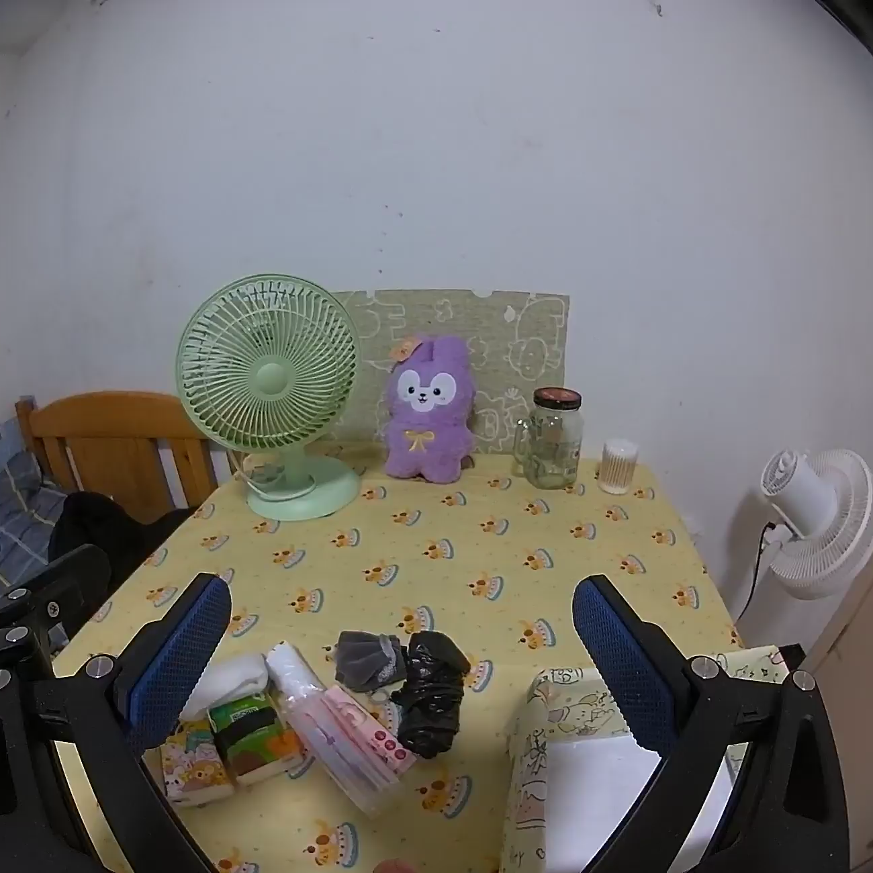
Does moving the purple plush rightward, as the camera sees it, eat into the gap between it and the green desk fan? no
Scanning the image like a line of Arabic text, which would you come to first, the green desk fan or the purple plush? the purple plush
